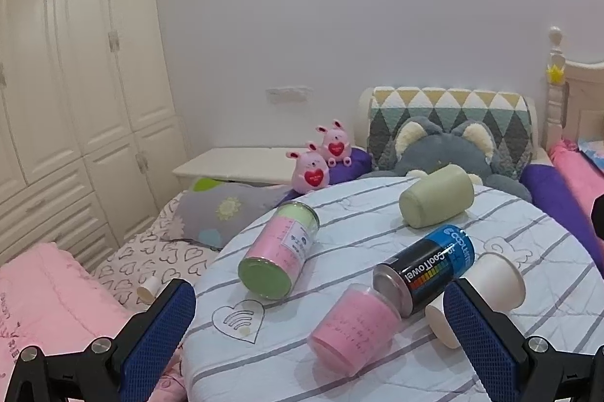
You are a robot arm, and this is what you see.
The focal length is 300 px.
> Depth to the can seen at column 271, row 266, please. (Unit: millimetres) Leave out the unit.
319
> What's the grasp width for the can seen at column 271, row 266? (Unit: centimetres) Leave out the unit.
6.1
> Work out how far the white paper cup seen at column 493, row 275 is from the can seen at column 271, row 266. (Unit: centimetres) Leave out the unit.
23.1
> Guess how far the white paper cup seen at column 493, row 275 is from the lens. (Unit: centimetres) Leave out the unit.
24.4
